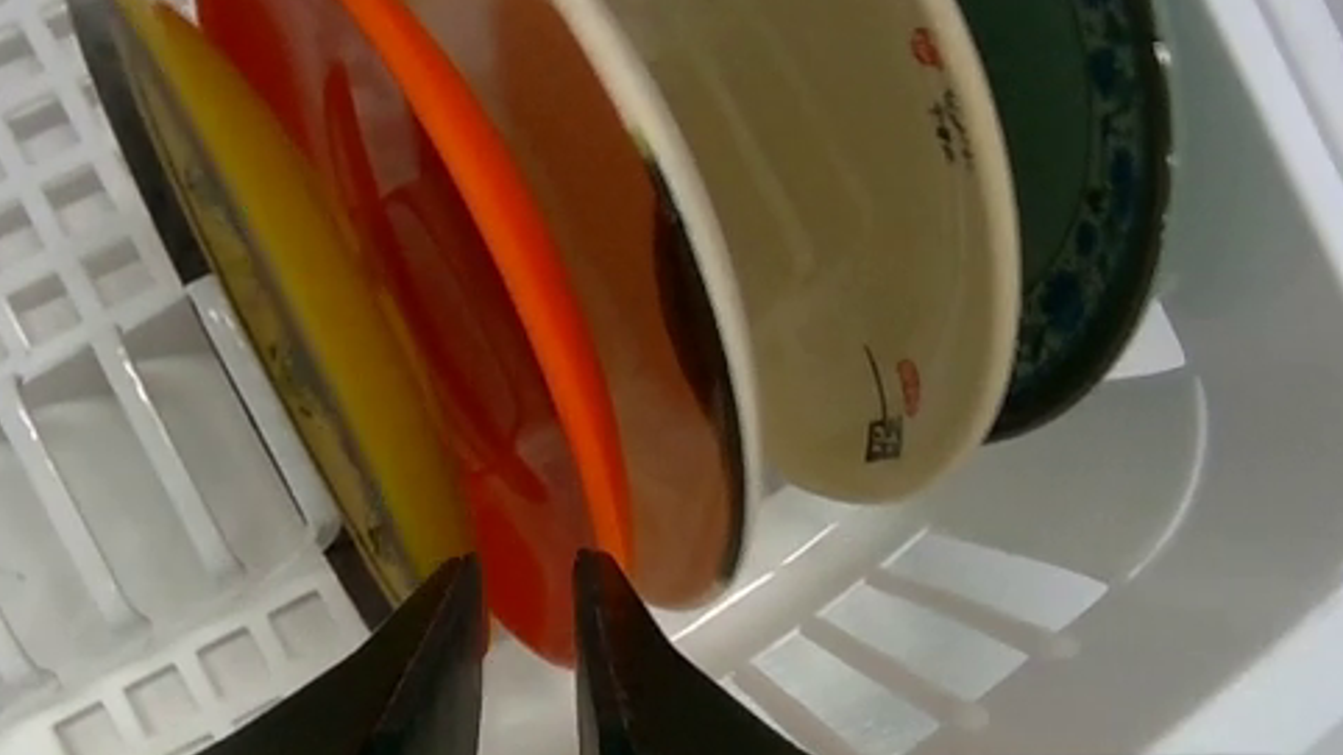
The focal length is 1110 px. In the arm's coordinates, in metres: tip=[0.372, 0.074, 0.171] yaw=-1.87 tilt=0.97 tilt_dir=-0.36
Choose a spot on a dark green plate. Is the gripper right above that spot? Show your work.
Dark green plate: pixel (1076, 123)
Spot straight below the gripper: (503, 559)
Offset right in the picture: about 0.092 m
Offset up in the picture: about 0.072 m
Picture right, in the arm's axes = (cos(yaw), sin(yaw)) = (cos(-1.87), sin(-1.87)) = (-0.295, -0.956)
Picture up, in the arm's axes = (-sin(yaw), cos(yaw)) = (0.956, -0.295)
Move = offset right * picture right + offset up * picture up = 0.092 * (-0.295, -0.956) + 0.072 * (0.956, -0.295) = (0.042, -0.109) m
Target = tip + move = (0.372, 0.074) + (0.042, -0.109) = (0.414, -0.035) m
Distance to move = sqrt(0.042^2 + (-0.109)^2) = 0.117 m
Lined up (within 0.02 m)? 0.117 >= 0.02, so no
